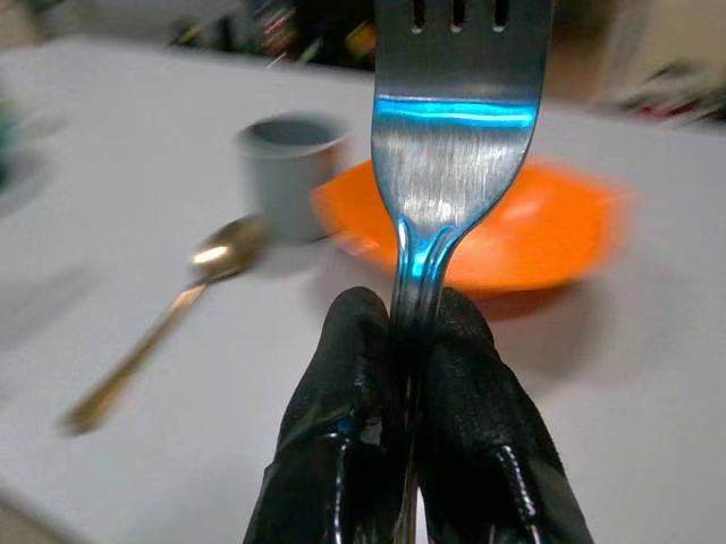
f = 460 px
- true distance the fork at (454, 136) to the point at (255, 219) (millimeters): 288
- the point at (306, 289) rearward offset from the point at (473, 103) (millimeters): 233
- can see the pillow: false
